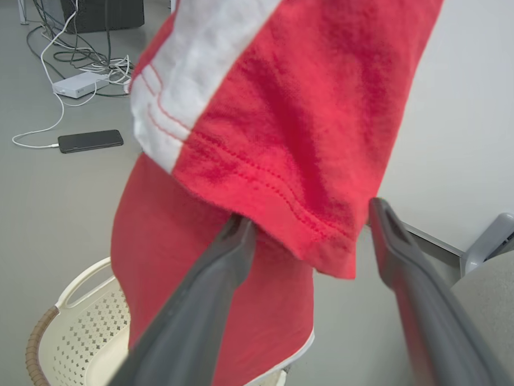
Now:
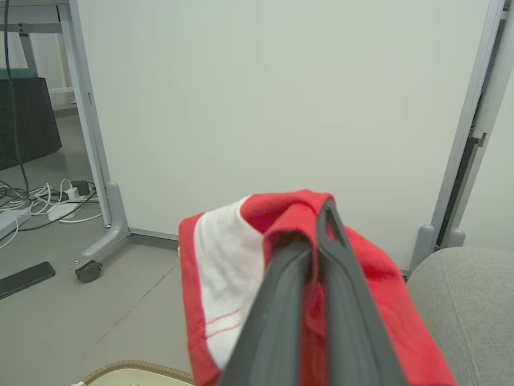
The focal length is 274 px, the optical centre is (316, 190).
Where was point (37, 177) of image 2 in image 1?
[119, 48]
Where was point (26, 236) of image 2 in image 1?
[101, 101]
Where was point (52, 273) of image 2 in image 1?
[120, 142]
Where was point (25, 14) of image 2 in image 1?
out of view
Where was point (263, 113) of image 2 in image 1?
hidden
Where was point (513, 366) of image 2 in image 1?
out of view
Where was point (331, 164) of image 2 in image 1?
[429, 112]
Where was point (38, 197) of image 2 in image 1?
[117, 67]
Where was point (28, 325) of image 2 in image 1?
[92, 183]
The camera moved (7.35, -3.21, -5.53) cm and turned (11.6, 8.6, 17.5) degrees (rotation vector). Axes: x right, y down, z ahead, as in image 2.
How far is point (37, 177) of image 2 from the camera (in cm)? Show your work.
Same point in image 1: (119, 48)
Lens distortion: too large to triangulate
Estimated depth: about 139.6 cm
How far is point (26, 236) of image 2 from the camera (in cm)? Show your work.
Same point in image 1: (101, 101)
Lens distortion: too large to triangulate
Estimated depth: about 91.9 cm
